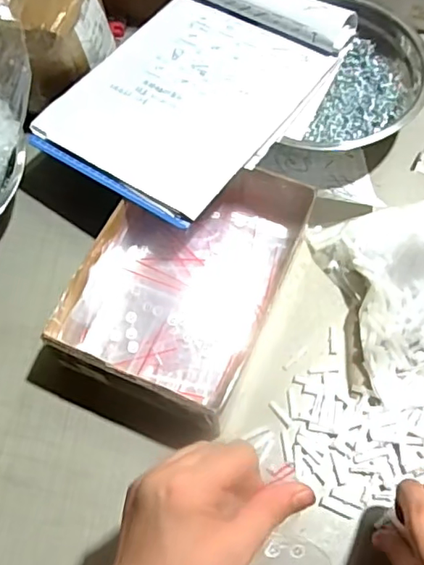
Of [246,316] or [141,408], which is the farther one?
[246,316]

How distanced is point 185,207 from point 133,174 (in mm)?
70

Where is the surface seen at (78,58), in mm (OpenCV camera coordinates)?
(-150, -251, 613)

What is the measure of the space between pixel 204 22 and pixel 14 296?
1.260 ft

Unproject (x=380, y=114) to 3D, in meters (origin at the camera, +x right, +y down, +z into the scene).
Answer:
(0.198, -0.197, 0.640)

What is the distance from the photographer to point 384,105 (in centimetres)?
64.8

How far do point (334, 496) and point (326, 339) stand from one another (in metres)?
0.145

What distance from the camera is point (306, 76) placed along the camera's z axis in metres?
0.592

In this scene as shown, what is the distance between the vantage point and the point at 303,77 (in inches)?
23.32

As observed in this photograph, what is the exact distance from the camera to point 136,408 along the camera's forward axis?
1.579 ft

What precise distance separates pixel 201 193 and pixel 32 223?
211 millimetres

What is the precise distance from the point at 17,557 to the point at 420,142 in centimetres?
60.4

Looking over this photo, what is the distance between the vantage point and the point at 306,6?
609mm

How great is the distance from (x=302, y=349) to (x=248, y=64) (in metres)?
0.320

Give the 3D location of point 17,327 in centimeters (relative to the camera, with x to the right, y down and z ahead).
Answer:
(-20.0, 4.6, 56.6)

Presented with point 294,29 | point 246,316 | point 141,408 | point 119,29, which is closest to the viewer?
point 141,408

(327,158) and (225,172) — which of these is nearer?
(225,172)

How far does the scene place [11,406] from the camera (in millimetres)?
528

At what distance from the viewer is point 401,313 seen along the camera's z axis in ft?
1.756

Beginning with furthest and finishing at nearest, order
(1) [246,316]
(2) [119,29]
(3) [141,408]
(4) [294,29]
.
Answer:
(2) [119,29] → (4) [294,29] → (1) [246,316] → (3) [141,408]

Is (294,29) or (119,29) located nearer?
(294,29)

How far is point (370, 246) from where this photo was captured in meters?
0.547

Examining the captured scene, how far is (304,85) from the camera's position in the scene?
23.13 inches
